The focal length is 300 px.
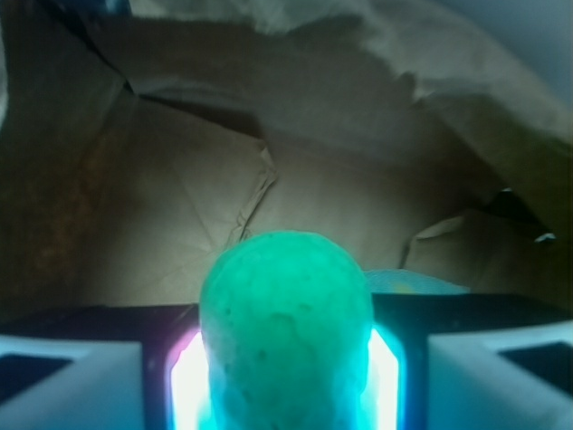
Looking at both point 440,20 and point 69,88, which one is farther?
point 69,88

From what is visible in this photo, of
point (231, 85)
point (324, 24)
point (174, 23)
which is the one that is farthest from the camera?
point (231, 85)

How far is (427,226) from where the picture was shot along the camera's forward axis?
0.683ft

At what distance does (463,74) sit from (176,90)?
161mm

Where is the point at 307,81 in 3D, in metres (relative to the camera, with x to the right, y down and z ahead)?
(0.012, -0.073, 0.163)

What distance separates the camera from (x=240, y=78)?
0.556 feet

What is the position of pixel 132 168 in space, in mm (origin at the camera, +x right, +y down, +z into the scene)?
(-103, -31, 193)

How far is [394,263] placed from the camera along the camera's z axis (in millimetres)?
206

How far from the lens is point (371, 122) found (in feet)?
0.604

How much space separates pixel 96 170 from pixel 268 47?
0.432 feet

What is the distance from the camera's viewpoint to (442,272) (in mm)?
205

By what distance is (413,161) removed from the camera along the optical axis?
0.666ft

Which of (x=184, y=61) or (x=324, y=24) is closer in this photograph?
(x=324, y=24)

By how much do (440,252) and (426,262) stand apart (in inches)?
0.47

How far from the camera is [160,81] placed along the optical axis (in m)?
0.174

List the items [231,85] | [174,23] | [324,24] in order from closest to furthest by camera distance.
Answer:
[324,24], [174,23], [231,85]

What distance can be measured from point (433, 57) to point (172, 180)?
0.532 feet

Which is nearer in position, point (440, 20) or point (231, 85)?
point (440, 20)

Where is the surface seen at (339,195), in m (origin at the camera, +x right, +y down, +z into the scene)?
(0.037, -0.013, 0.208)

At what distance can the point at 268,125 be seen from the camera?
0.664 feet

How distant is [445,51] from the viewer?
0.316 feet

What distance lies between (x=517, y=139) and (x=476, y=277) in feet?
0.374

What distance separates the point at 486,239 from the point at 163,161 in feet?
0.748
